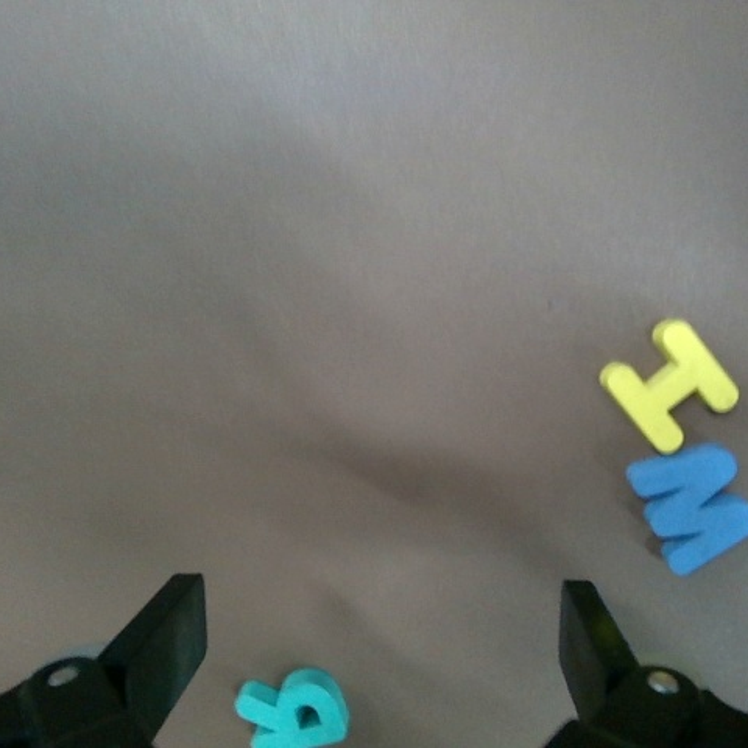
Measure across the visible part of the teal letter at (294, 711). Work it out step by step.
Actual span ≈ 3.3 cm
Edges: (251, 722), (345, 700)
Span in pixels = √((345 − 251)² + (722 − 700)²) = 97 px
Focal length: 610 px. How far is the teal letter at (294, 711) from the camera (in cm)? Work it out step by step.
Depth = focal length × actual span / span in pixels = 610 × 3.3 / 97 = 20.8 cm
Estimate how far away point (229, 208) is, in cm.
18.0
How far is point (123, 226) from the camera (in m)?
0.18
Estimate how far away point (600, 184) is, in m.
0.18
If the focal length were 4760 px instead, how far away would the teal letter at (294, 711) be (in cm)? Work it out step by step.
Depth = focal length × actual span / span in pixels = 4760 × 3.3 / 97 = 161.9 cm
